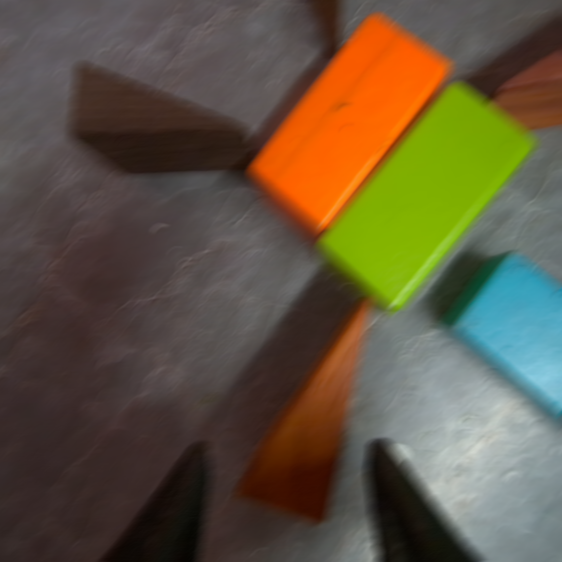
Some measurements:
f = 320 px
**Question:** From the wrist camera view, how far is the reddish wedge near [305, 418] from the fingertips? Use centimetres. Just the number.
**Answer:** 1.7

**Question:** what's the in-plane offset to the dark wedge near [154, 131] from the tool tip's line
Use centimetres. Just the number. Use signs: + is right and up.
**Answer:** (-4.3, 8.2)

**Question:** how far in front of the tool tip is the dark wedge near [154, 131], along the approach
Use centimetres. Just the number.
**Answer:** 4.9

